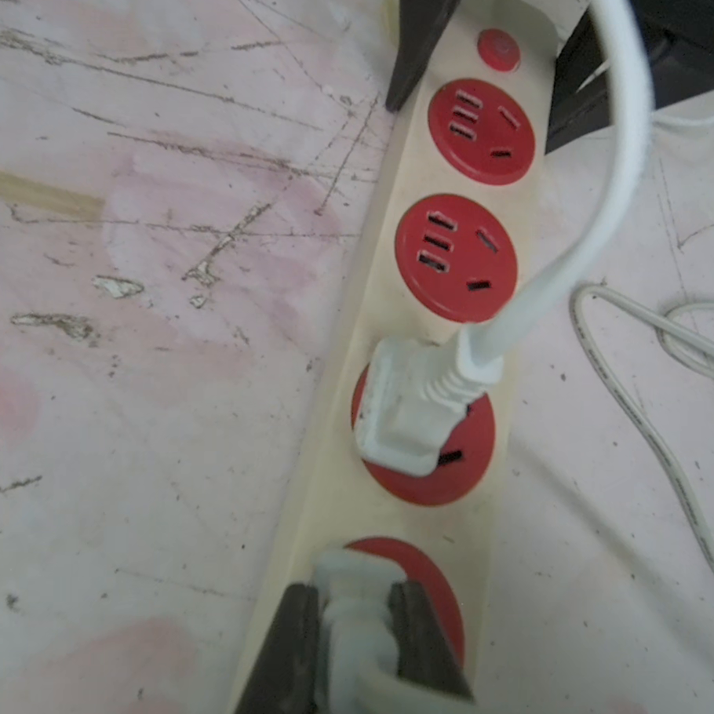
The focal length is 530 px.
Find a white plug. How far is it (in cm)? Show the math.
Position in the image: (367, 615)
Endpoints: (319, 639), (397, 646)
Apparent size = √((397 − 319)² + (646 − 639)²) = 78 px
Physical size ≈ 1.2 cm
Depth = focal length × physical size ÷ apparent size = 530 × 1.2 ÷ 78 = 8.2 cm
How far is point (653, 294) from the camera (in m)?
0.216
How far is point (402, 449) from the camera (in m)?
0.117
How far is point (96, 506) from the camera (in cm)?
13.2
